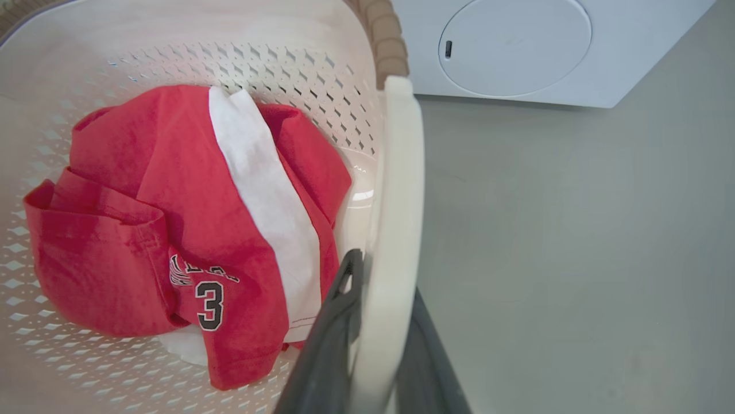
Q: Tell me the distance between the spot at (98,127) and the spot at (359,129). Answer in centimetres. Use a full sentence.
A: Going straight from the spot at (98,127) to the spot at (359,129) covers 17.5 centimetres.
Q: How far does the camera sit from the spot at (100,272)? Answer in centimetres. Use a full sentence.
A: Measured from the camera, the spot at (100,272) is 17.0 centimetres away.
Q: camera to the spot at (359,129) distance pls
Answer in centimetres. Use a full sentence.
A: As far as I can tell, the spot at (359,129) is 17.6 centimetres from the camera.
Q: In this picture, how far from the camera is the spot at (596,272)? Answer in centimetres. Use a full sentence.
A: Seen from the camera, the spot at (596,272) lies at a depth of 17.1 centimetres.
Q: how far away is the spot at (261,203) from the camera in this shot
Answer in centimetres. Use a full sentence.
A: The picture puts the spot at (261,203) at a depth of 17.6 centimetres.
